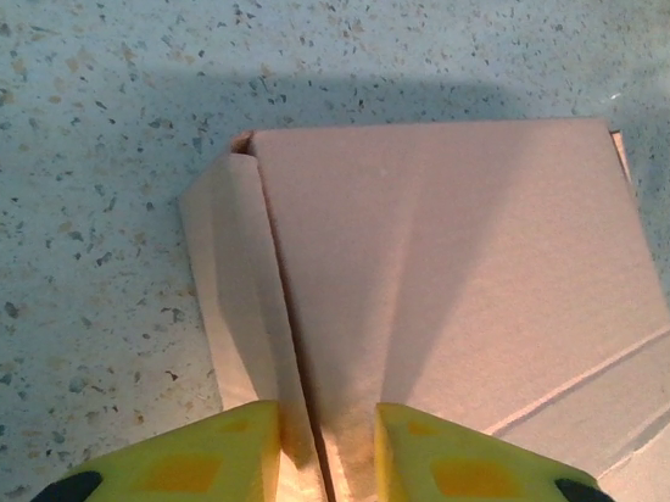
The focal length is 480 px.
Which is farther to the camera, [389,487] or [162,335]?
[162,335]

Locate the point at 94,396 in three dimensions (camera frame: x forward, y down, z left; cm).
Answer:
(10.8, 3.4, 5.6)

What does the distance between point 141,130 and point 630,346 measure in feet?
0.51

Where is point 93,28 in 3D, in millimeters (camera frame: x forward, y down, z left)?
(119, -57, 62)

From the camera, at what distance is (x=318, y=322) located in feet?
0.30

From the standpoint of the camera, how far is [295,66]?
0.499 feet

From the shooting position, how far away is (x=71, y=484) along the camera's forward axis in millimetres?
60

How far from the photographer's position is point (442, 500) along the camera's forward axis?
2.31 inches

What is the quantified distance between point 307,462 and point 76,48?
11.2 cm

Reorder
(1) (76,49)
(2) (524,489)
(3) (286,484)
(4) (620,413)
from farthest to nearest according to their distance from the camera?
(4) (620,413)
(1) (76,49)
(3) (286,484)
(2) (524,489)

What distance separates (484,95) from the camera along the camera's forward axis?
204 millimetres

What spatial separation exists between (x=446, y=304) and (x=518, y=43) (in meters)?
0.17

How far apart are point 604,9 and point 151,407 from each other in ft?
1.03

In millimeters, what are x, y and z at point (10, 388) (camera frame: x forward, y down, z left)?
(100, 30, 71)

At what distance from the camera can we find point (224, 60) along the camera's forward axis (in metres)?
0.14

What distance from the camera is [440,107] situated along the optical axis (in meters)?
0.19

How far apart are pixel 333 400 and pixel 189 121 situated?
0.280ft

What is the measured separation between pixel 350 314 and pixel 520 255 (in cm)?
5.8

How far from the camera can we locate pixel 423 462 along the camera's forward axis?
67 millimetres

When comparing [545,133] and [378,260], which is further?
[545,133]

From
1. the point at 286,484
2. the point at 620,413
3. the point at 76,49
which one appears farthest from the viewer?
the point at 620,413

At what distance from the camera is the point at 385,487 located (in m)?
0.08

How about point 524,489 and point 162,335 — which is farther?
point 162,335
